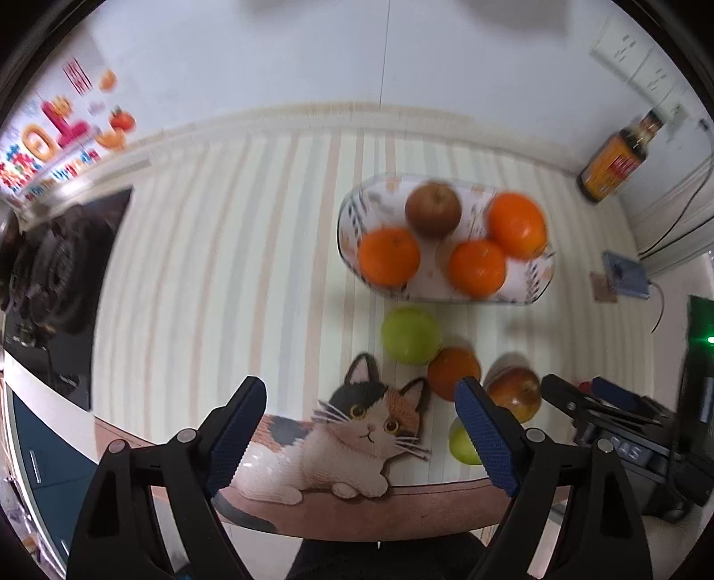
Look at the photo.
The distance separating the point at [429, 205] and the striped table at [232, 277] is roughly 23.9 centimeters.
The depth of the striped table at [232, 277] is 30.5 centimeters.
The cat mat at [339, 446] is at a depth of 26.2 centimeters.
In terms of distance to the camera, between the point at [184, 268] and the point at [273, 442] the larger belongs to the point at [184, 268].
The point at [345, 336] appears at a camera distance of 29.1 centimeters.
The real-world distance between the cat mat at [339, 446] and the point at [462, 108] is approximately 47.6 centimeters.
